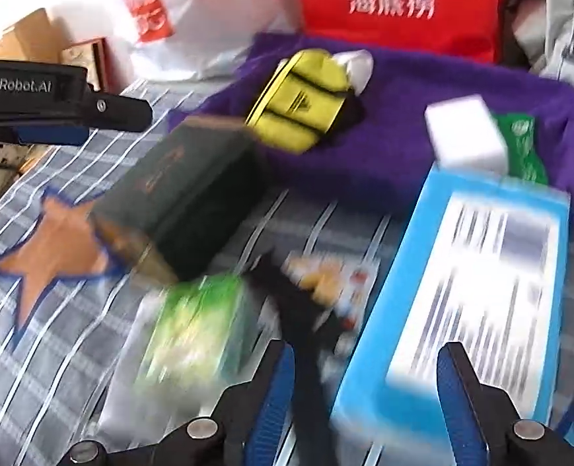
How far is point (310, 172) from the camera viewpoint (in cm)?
29.8

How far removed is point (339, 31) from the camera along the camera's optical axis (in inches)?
16.97

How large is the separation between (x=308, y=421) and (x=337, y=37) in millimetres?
409

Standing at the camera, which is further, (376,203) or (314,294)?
(376,203)

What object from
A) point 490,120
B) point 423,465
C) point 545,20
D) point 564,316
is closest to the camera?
point 423,465

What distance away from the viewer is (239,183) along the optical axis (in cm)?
29.3

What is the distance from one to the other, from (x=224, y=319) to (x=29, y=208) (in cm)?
32.9

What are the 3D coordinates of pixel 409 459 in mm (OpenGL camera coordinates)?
(57, -114, -175)

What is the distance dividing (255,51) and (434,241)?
35.1cm

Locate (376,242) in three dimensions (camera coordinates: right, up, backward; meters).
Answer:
(0.061, -0.006, -0.274)

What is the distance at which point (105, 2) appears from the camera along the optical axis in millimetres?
699

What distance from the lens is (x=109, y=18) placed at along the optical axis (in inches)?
28.64

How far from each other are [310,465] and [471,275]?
12.5 centimetres

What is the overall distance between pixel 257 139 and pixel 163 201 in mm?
87

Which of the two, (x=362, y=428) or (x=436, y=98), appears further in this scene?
(x=436, y=98)

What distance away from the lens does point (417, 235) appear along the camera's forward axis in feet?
0.656

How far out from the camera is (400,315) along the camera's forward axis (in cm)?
17.2

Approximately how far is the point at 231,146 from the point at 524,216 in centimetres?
19.7

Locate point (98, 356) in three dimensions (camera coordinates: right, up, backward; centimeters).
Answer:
(-13.5, -8.2, -25.4)

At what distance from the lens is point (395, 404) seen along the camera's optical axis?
147 millimetres

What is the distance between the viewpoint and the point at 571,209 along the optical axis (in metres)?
0.211

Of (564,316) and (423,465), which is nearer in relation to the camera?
(423,465)

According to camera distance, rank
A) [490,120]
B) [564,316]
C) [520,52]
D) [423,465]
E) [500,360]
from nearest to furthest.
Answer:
[500,360] → [423,465] → [564,316] → [490,120] → [520,52]
